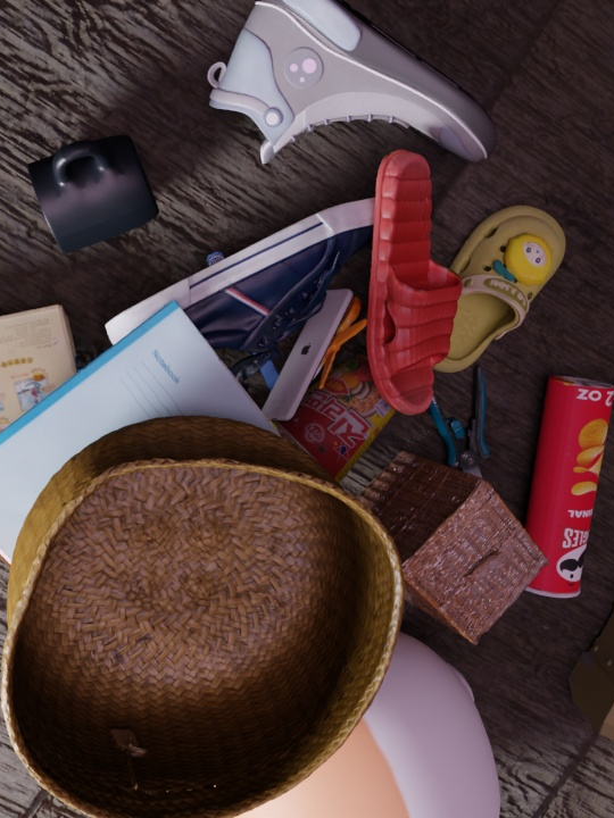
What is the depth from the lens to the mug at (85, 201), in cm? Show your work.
Opposite edges: (40, 209), (144, 170)
Physical span across the line of sight ≈ 9.9 cm
Span in the image = √((144 − 40)² + (209 − 170)²) = 111 px
Focal length ≈ 1040 px
Depth = focal length × physical span / span in the image = 1040 × 9.9 / 111 = 92.8 cm
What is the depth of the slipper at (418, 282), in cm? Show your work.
Opposite edges: (418, 153), (403, 414)
Physical span across the line of sight ≈ 24.1 cm
Span in the image = √((418 − 403)² + (414 − 153)²) = 261 px
Depth = focal length × physical span / span in the image = 1040 × 24.1 / 261 = 96.0 cm
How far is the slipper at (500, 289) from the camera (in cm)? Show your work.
Opposite edges: (543, 210), (437, 371)
Physical span across the line of sight ≈ 18.9 cm
Span in the image = √((543 − 437)² + (371 − 210)²) = 193 px
Depth = focal length × physical span / span in the image = 1040 × 18.9 / 193 = 101.8 cm
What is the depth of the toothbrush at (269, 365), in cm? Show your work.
Opposite edges: (211, 251), (275, 383)
Physical span across the line of sight ≈ 14.4 cm
Span in the image = √((275 − 211)² + (383 − 251)²) = 147 px
Depth = focal length × physical span / span in the image = 1040 × 14.4 / 147 = 101.9 cm
